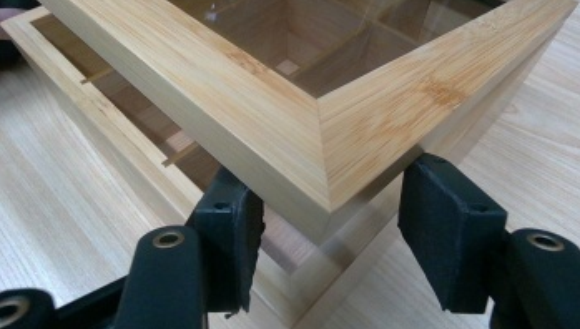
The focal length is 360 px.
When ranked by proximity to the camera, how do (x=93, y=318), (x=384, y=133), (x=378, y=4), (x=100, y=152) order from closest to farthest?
(x=93, y=318) < (x=384, y=133) < (x=100, y=152) < (x=378, y=4)

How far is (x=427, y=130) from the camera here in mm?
89

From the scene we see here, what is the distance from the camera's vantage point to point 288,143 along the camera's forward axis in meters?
0.080

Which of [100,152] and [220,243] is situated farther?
[100,152]

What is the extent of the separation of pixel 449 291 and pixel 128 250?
180 millimetres

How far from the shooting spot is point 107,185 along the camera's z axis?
0.229 meters

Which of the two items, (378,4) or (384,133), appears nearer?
(384,133)

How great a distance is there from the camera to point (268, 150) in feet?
0.256

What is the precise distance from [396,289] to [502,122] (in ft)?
0.506

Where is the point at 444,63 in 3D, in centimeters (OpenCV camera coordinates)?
(5.3, -3.5, 12.3)

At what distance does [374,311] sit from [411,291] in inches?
0.91

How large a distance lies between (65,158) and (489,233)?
25.5cm

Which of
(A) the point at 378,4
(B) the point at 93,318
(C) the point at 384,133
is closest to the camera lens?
(B) the point at 93,318

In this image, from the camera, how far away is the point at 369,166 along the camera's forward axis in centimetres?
7.9

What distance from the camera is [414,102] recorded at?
96mm

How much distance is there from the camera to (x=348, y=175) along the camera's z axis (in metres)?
0.076

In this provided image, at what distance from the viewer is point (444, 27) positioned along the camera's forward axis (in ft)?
0.805

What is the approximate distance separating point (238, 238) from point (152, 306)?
24mm

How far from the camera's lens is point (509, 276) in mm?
66

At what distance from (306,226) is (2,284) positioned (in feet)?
0.658

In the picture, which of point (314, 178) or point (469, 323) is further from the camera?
point (469, 323)

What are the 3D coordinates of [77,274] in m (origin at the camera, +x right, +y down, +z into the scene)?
(-0.115, 0.060, 0.196)

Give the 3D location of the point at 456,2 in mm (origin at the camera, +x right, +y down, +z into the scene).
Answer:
(109, -107, 233)
